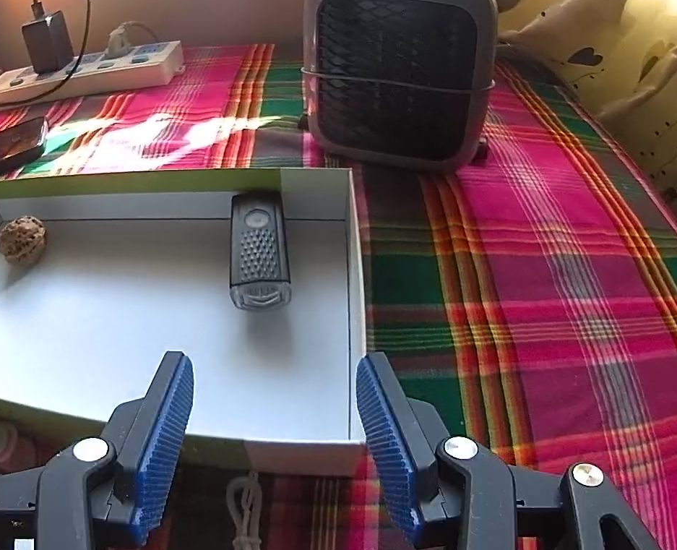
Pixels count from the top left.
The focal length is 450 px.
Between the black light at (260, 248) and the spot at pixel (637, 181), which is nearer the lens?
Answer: Closer: the black light at (260, 248)
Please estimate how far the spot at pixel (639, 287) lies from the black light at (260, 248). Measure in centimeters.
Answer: Straight line: 22.4 centimeters.
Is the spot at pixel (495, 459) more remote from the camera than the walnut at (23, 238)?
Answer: No
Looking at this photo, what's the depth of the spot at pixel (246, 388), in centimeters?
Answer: About 17.8 centimeters from the camera.
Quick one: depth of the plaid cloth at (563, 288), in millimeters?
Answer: I'd estimate 227 millimeters.
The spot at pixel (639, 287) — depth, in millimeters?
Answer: Close to 227 millimeters.
